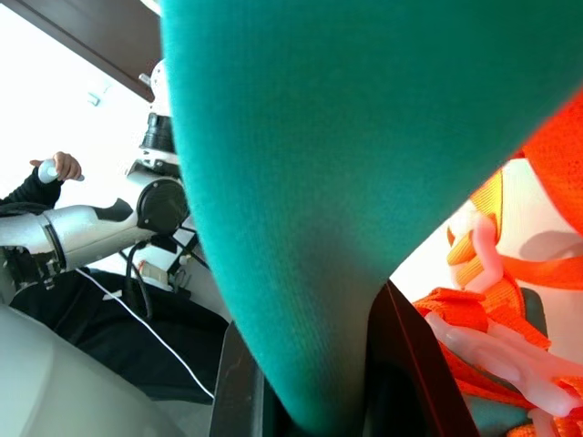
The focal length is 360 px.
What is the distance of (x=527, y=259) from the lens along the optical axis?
247 mm

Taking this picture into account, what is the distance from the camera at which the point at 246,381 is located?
61 mm

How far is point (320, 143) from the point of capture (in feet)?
0.16

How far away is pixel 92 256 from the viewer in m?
0.34

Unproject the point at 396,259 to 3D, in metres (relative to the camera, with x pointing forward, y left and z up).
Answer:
(0.063, -0.019, -0.007)

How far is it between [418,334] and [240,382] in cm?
3.3

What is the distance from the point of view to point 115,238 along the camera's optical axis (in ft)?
1.14

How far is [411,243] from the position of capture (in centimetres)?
6.3

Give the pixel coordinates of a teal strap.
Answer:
(345, 182)

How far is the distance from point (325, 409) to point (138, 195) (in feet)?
1.11

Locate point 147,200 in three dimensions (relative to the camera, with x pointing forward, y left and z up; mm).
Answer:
(356, 138, 17)

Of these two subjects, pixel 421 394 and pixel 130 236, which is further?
pixel 130 236

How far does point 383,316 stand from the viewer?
68 mm

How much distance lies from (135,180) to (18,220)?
10.6 centimetres

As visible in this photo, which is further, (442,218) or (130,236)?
(130,236)

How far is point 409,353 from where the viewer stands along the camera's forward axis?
6.2 centimetres

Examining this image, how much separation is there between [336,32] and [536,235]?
0.27 m
